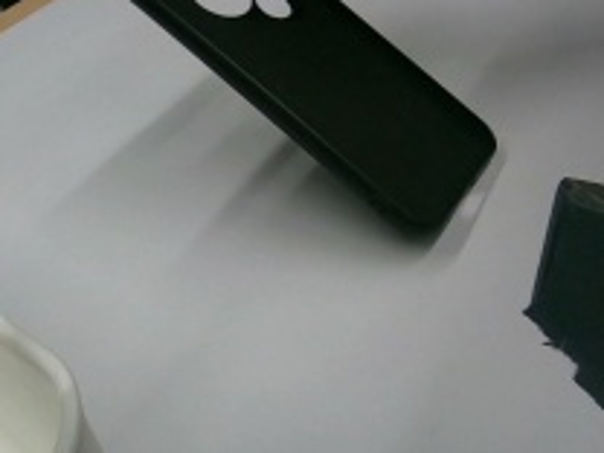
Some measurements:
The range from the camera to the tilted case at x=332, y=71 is 27 cm.
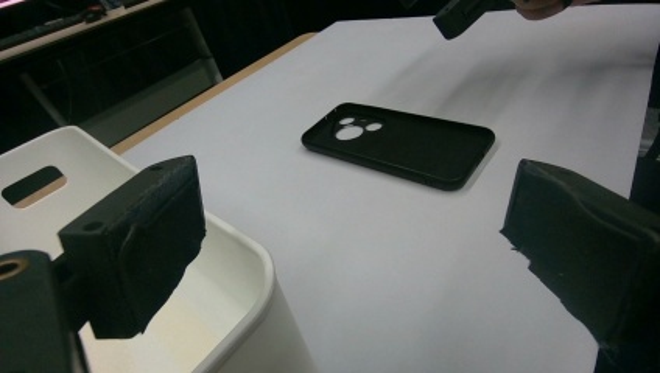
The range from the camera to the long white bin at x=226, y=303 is 21 cm.
